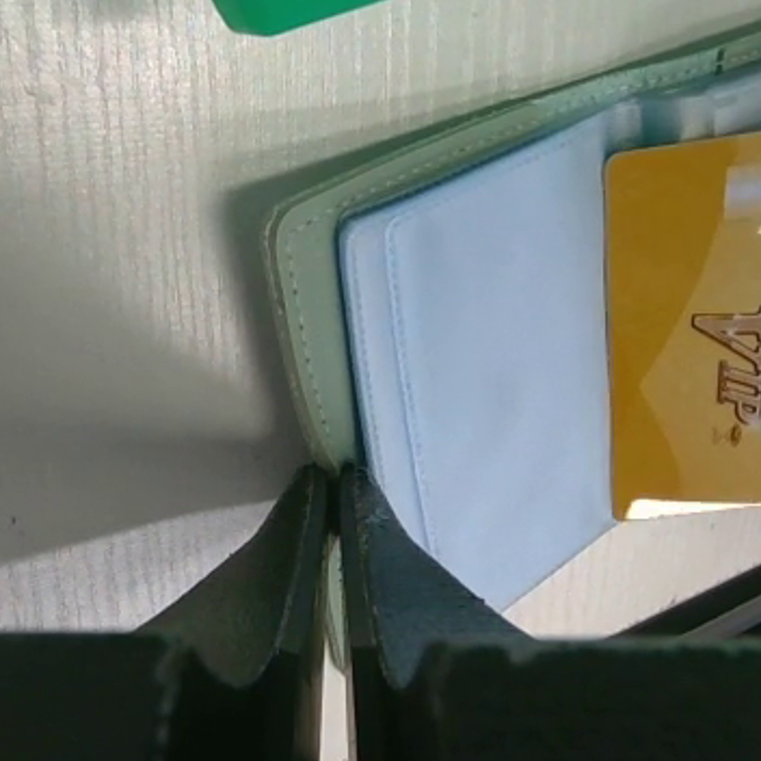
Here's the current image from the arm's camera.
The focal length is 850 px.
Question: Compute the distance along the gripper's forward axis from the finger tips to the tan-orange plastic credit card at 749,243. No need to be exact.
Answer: 4 cm

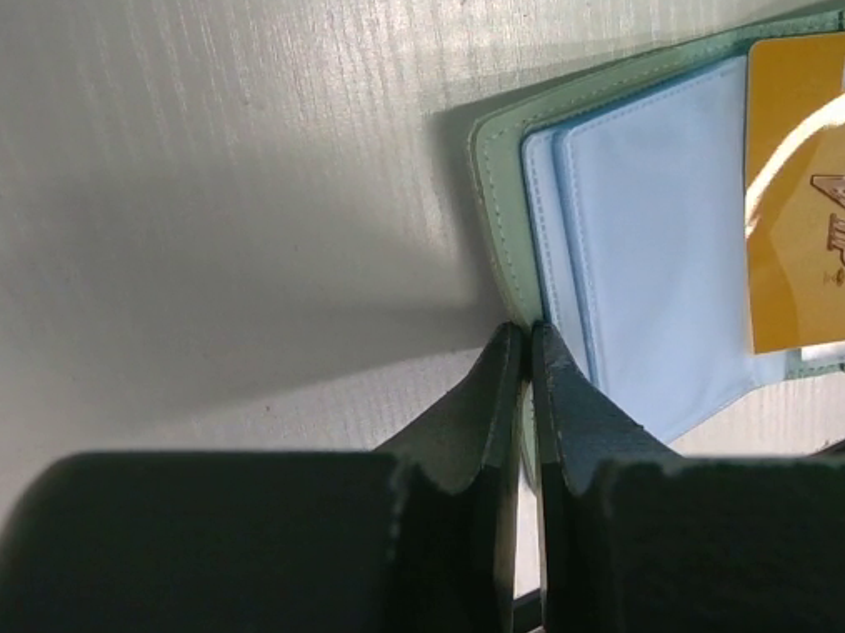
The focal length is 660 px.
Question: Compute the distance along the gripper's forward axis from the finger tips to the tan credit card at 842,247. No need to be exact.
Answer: 3 cm

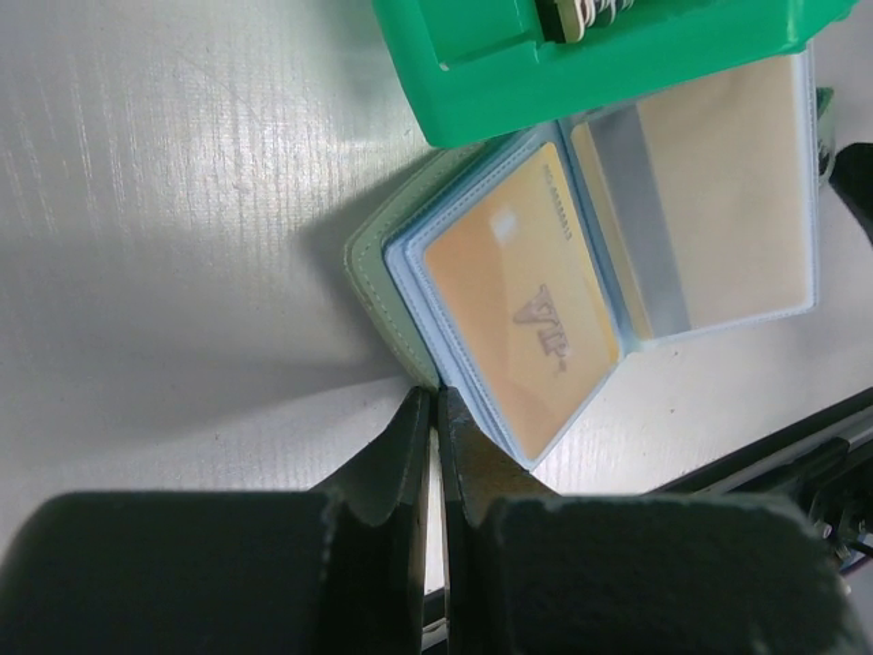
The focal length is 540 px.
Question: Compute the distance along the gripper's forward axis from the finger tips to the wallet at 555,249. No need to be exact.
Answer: 4 cm

